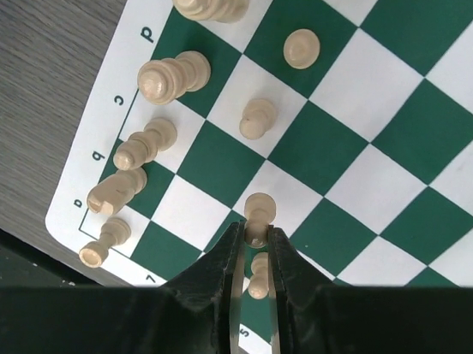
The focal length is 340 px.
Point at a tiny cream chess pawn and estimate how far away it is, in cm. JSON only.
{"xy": [115, 230], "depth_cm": 20.0}
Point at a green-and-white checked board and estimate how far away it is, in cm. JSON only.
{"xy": [394, 162], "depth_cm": 16.6}
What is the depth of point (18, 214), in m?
0.218
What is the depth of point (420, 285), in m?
0.196
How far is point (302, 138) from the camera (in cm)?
16.8
